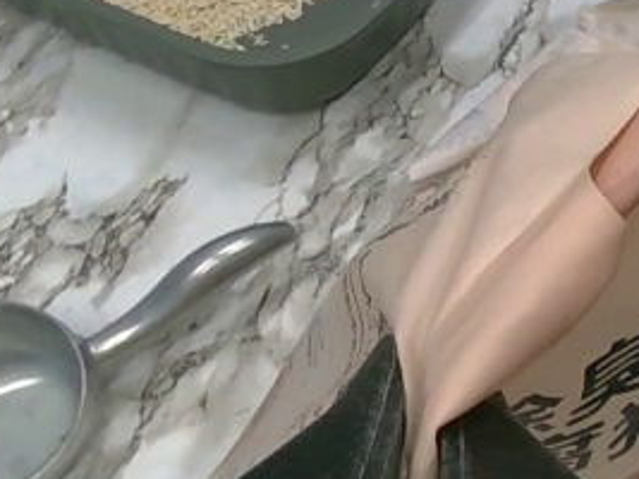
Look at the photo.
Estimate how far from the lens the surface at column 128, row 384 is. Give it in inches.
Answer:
16.4 inches
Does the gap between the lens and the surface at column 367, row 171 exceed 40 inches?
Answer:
No
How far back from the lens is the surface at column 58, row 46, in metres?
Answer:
0.515 metres
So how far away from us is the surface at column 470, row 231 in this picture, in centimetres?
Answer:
12.7 centimetres
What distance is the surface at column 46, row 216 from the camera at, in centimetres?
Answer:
46.4 centimetres
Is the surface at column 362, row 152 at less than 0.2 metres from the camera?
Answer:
No
